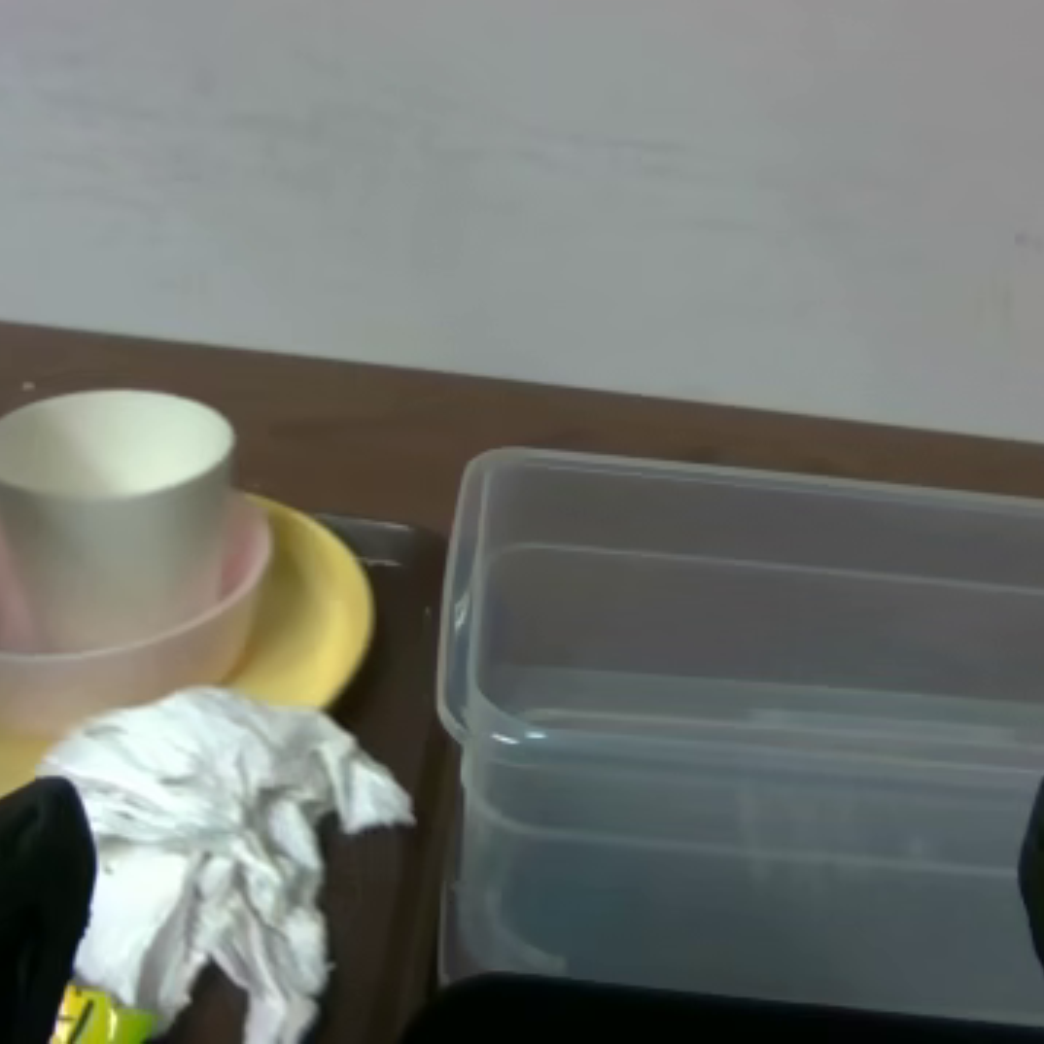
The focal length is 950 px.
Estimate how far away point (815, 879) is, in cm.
22.4
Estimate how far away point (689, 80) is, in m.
0.52
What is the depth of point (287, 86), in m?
0.53
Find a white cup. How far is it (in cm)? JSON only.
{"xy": [103, 462], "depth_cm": 31.7}
